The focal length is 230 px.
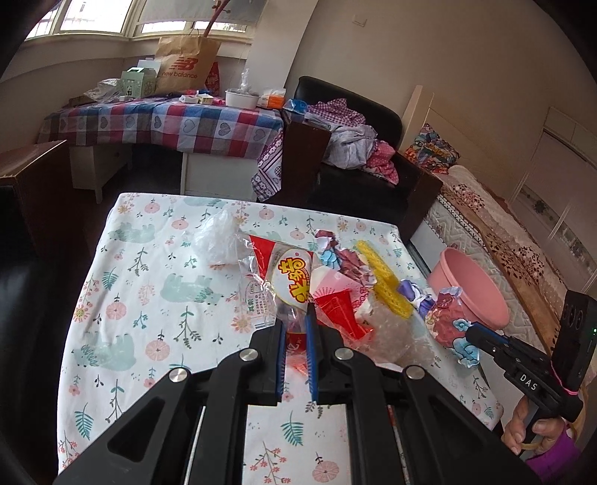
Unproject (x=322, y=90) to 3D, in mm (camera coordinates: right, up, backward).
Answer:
(159, 1011, -1162)

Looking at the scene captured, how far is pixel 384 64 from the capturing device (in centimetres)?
116.0

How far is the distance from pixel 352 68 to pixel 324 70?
0.680ft

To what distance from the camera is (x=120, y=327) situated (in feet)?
0.532

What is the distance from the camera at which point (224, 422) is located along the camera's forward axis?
0.044 meters

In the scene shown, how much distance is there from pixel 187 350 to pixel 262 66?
1529 mm

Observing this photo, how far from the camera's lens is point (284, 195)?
3.320 ft

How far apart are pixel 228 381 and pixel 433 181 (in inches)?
52.84

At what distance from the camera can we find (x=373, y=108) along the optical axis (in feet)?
4.181

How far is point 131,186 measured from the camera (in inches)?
42.23

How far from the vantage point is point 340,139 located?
3.412 feet

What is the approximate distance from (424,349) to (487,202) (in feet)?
4.625

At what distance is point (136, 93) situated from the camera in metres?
0.742

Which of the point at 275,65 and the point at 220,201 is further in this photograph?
the point at 275,65

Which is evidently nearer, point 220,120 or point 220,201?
point 220,201

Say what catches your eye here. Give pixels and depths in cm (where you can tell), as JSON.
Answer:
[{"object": "bed", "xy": [504, 231]}, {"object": "dark cabinet", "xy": [34, 187]}, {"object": "plaid-covered desk", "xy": [168, 123], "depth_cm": 71.7}, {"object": "red-and-clear snack wrapper", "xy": [291, 276]}, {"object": "floral-cloth table", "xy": [157, 299], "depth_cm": 20.2}, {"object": "white plastic wad", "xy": [218, 239], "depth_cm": 23.6}]

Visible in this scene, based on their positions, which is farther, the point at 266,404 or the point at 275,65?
the point at 275,65

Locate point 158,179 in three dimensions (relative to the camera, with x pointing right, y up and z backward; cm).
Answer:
(-87.1, 46.9, -120.7)
